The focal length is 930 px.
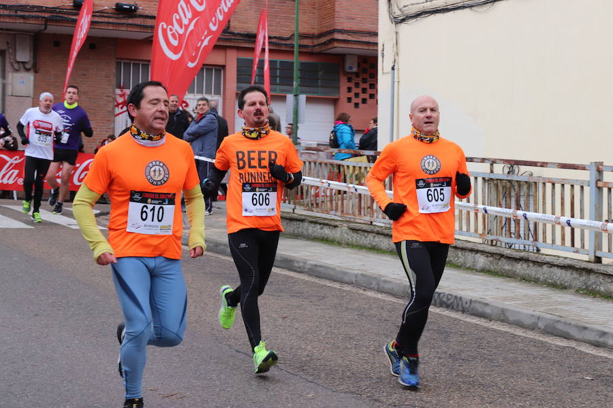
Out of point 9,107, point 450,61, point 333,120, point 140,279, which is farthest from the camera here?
point 333,120

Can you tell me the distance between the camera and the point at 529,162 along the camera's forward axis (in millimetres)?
9930

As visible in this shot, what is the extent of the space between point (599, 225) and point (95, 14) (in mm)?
17431

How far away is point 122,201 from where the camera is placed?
4.90 m

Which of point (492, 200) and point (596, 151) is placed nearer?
point (492, 200)

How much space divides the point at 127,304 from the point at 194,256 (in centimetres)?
49

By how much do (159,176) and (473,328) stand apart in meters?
3.86

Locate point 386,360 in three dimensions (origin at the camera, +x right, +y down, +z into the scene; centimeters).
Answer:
(56, 109, 646)

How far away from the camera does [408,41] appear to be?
58.5 ft

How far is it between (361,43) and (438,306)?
710 inches

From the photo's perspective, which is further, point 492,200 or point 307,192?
point 307,192

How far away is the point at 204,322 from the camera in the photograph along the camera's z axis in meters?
7.58

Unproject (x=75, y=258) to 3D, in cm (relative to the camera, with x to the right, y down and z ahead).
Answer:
(-269, 64, 1084)

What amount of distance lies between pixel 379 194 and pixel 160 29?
7.70 metres

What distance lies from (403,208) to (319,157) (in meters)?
7.67

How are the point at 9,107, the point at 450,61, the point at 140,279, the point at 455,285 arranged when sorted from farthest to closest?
the point at 9,107
the point at 450,61
the point at 455,285
the point at 140,279

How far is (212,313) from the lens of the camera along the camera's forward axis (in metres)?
7.99

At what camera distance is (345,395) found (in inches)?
216

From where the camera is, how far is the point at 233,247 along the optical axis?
6262 millimetres

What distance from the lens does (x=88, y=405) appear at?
16.8ft

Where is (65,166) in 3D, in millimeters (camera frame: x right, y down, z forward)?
(-3980, -625, 15336)

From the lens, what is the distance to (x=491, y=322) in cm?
816

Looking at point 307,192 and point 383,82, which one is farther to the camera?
point 383,82
